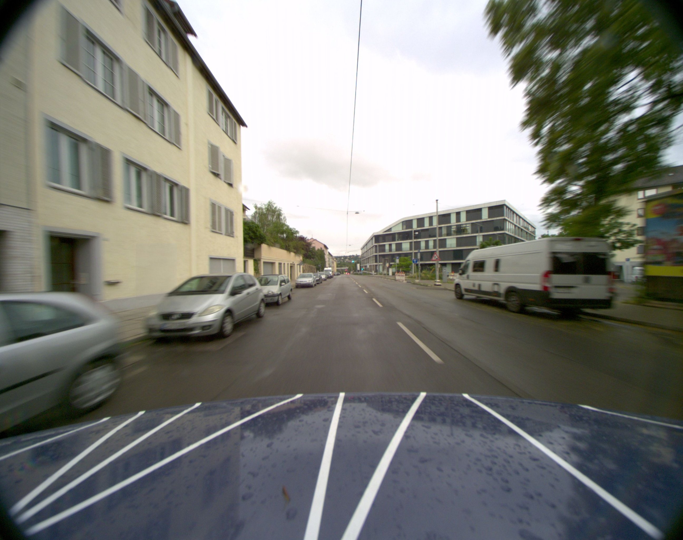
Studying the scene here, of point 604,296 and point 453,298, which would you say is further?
point 453,298

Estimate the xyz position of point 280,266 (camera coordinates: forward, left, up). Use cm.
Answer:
(2920, 757, 68)

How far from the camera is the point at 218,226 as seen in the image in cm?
1481

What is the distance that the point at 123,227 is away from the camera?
334 inches

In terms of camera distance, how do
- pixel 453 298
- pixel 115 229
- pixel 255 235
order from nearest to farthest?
pixel 115 229, pixel 453 298, pixel 255 235

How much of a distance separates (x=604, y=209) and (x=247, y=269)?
19.9 metres

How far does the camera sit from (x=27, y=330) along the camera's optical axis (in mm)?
2323

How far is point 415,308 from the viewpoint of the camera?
826cm

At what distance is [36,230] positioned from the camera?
6038mm

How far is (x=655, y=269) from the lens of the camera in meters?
8.03

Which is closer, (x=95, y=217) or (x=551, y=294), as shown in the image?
(x=551, y=294)

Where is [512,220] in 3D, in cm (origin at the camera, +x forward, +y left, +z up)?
(6635, -4684, 1434)

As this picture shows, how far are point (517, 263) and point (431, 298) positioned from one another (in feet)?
12.4

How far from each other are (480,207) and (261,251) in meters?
63.4

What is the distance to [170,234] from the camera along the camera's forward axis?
1075 cm

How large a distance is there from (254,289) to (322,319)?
2.51 meters

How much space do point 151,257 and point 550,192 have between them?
14996mm

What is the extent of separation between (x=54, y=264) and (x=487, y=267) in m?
14.5

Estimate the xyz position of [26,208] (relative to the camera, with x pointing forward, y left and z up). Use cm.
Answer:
(572, 755, 151)

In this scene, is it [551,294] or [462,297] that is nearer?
[551,294]

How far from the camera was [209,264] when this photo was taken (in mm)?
13852

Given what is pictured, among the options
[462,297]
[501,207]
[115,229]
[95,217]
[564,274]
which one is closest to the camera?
[564,274]

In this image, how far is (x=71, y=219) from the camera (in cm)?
684
